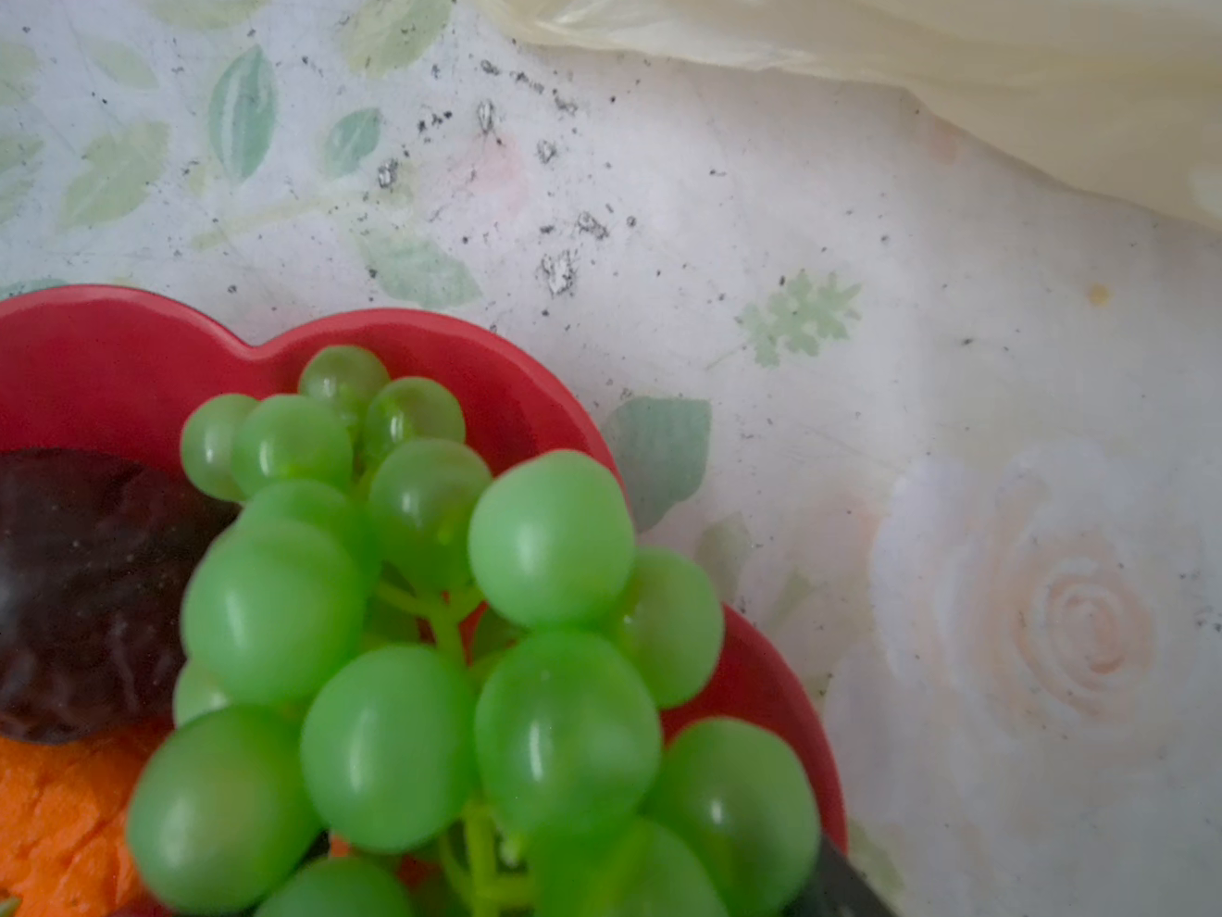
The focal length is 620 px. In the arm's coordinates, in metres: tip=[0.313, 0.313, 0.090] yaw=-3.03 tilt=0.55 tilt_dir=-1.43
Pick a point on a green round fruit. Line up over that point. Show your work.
Green round fruit: at (207, 873)
Where the gripper would land: (530, 673)
Gap right in the image: about -0.032 m
Gap up in the image: about 0.008 m (as if seen from straight overhead; perspective puts the point's pixel below the landing spot)
Image right, in the arm's axes = (cos(yaw), sin(yaw)) = (cos(-3.03), sin(-3.03)) = (-0.994, -0.111)
Image up, in the arm's axes = (-sin(yaw), cos(yaw)) = (0.111, -0.994)
Move = gap right * image right + gap up * image up = -0.032 * (-0.994, -0.111) + 0.008 * (0.111, -0.994) = (0.033, -0.004) m
New position = tip + move = (0.313, 0.313) + (0.033, -0.004) = (0.346, 0.309) m
Length of the move = sqrt(0.033^2 + (-0.004)^2) = 0.033 m
Lined up before the move (within 0.02 m)? 0.033 >= 0.02, so no
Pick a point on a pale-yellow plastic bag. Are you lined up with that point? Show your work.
Pale-yellow plastic bag: at (1170, 28)
Where the gripper would land: (530, 673)
Gap right in the image: about 0.102 m
Gap up in the image: about 0.113 m
Image right, in the arm's axes = (cos(yaw), sin(yaw)) = (cos(-3.03), sin(-3.03)) = (-0.994, -0.111)
Image up, in the arm's axes = (-sin(yaw), cos(yaw)) = (0.111, -0.994)
Move = gap right * image right + gap up * image up = 0.102 * (-0.994, -0.111) + 0.113 * (0.111, -0.994) = (-0.089, -0.124) m
New position = tip + move = (0.313, 0.313) + (-0.089, -0.124) = (0.224, 0.189) m
Length of the move = sqrt((-0.089)^2 + (-0.124)^2) = 0.153 m
Lined up (within 0.02 m)? 0.153 >= 0.02, so no
